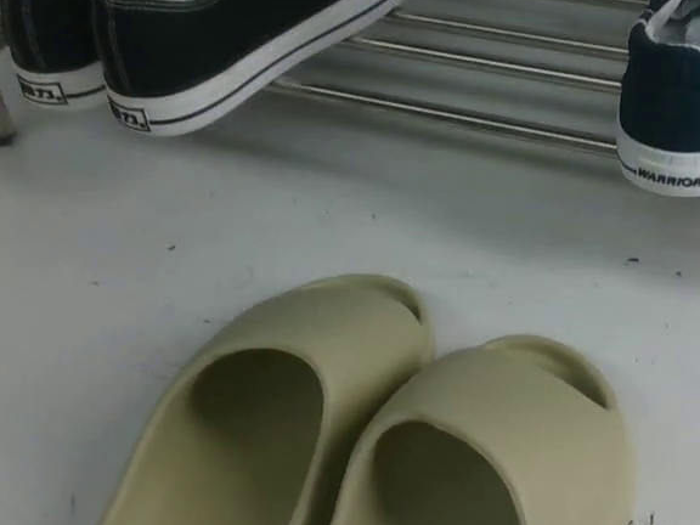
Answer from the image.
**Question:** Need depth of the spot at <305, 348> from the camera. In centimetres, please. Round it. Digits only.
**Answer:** 49

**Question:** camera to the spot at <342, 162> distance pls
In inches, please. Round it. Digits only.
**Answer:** 28

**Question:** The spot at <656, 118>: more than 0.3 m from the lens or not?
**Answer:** Yes

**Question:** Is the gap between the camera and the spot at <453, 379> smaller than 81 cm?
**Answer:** Yes

